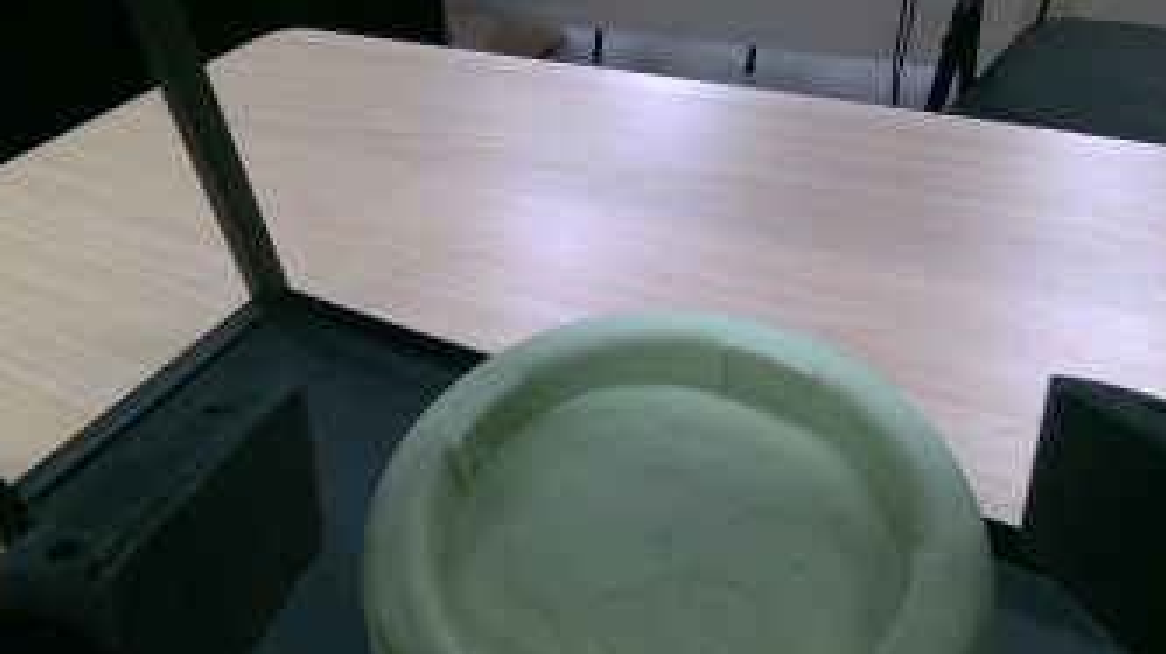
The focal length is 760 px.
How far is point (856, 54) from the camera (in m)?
1.360
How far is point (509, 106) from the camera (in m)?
0.399
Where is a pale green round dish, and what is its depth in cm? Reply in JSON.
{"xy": [681, 571], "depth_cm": 10.0}
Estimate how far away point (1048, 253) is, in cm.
28.1
